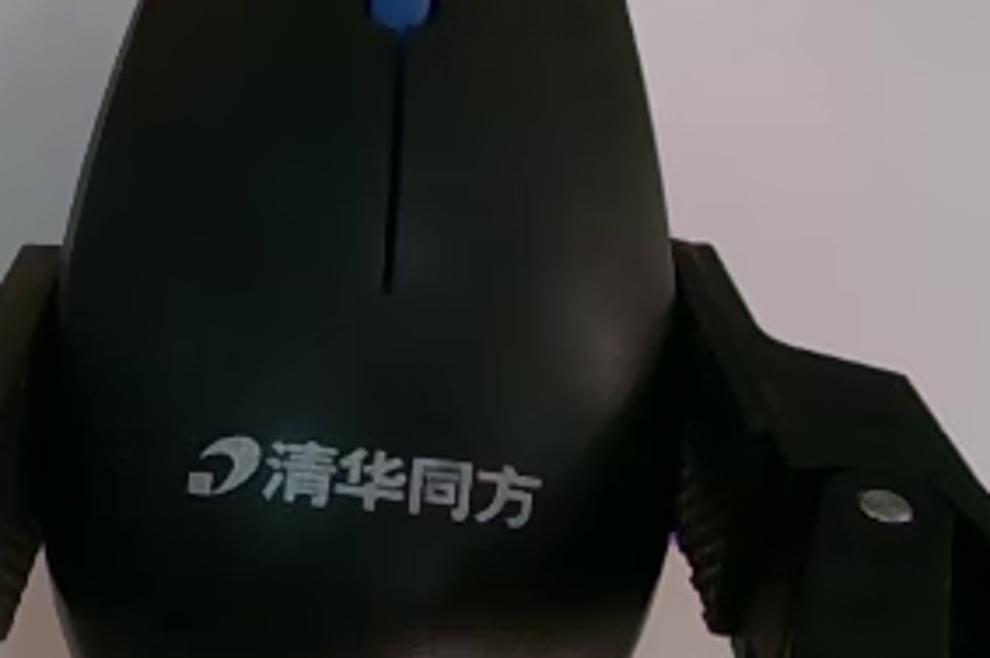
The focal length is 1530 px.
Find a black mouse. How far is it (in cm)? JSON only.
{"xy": [362, 439], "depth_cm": 12.4}
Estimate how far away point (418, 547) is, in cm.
12.3
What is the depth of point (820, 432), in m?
0.124
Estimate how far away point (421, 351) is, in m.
0.127
